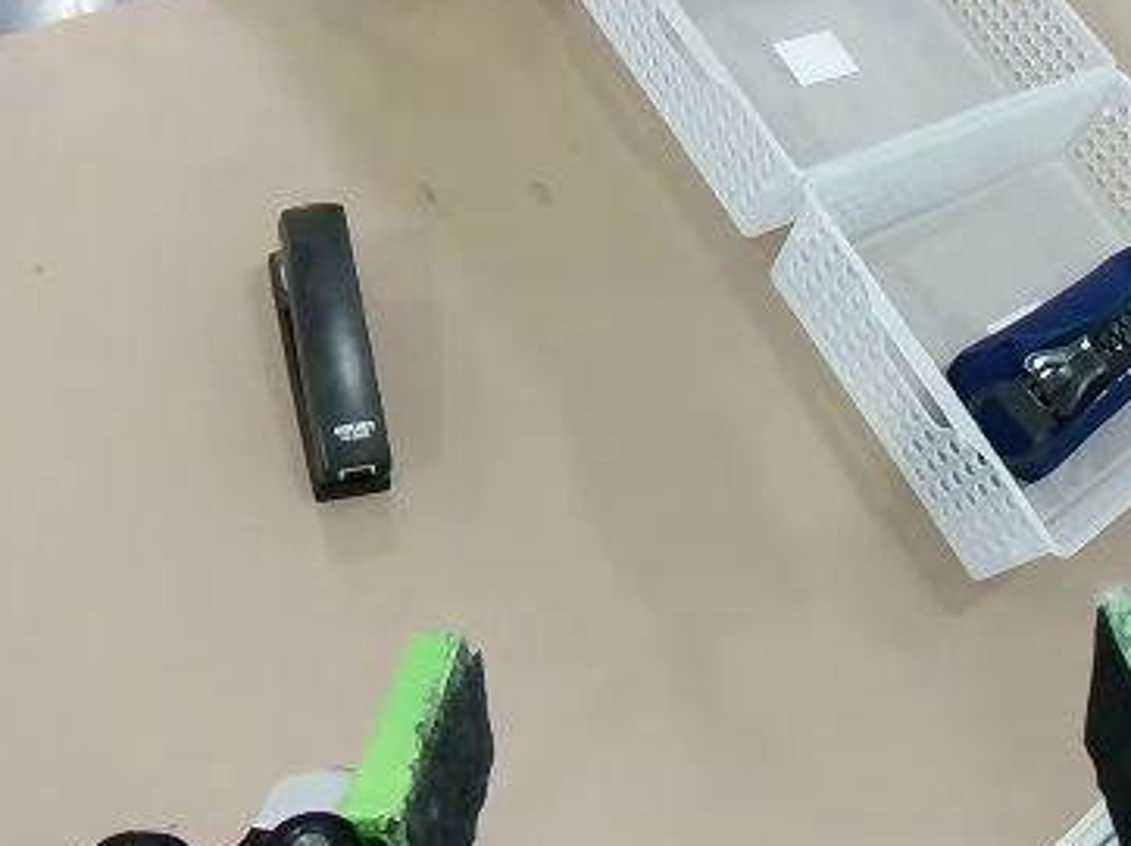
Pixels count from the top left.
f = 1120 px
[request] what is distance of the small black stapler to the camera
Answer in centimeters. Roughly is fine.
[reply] 43
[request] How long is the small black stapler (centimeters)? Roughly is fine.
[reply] 12
